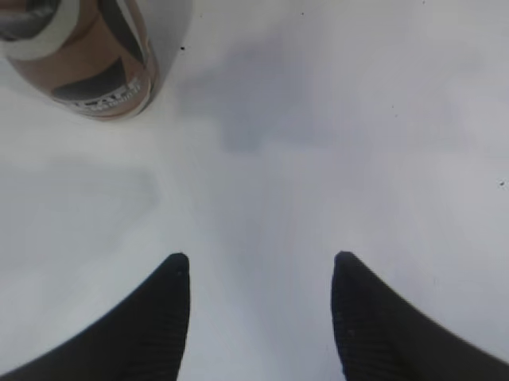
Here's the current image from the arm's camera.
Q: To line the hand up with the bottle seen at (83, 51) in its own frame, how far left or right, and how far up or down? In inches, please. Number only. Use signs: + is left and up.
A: [2.5, 2.5]
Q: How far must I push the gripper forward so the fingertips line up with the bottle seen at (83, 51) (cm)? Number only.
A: 4.4
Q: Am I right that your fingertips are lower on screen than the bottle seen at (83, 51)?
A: yes
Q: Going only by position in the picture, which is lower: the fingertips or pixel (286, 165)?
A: the fingertips
